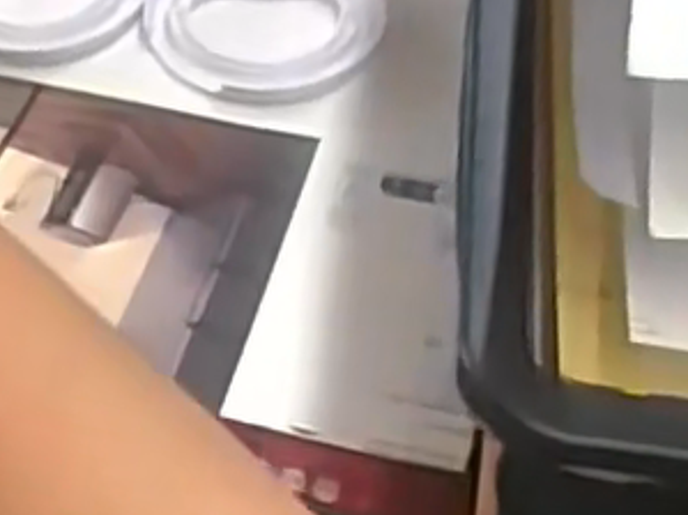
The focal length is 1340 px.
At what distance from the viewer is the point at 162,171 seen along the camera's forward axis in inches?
26.91

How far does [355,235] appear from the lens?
2.198ft

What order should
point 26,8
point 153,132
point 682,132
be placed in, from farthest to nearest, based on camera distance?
point 26,8 > point 153,132 > point 682,132

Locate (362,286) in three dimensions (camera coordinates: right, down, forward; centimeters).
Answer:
(0.9, 1.3, 64.7)

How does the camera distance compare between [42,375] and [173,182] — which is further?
[173,182]

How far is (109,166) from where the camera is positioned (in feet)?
2.233

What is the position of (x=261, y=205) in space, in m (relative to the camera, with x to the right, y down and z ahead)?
(-0.042, -0.026, 0.675)

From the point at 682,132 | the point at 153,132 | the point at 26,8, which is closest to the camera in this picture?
the point at 682,132

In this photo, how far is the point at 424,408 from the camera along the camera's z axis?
59.9 cm

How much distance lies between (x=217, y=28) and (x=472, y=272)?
0.437 meters

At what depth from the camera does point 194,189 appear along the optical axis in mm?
679

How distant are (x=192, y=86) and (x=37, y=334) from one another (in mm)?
456

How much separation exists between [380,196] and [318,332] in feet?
0.308

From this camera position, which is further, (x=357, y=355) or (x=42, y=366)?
(x=357, y=355)

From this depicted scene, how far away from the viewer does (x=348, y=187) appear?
69.3 centimetres

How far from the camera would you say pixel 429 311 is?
25.03 inches

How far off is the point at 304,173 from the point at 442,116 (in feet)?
0.253

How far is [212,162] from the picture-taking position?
698 mm

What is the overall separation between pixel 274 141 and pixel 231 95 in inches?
1.52

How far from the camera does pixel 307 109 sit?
71.8cm

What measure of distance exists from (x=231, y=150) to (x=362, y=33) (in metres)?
0.101

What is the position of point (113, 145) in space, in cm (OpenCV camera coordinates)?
(-11.9, -5.8, 68.9)

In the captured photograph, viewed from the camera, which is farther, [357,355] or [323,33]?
[323,33]
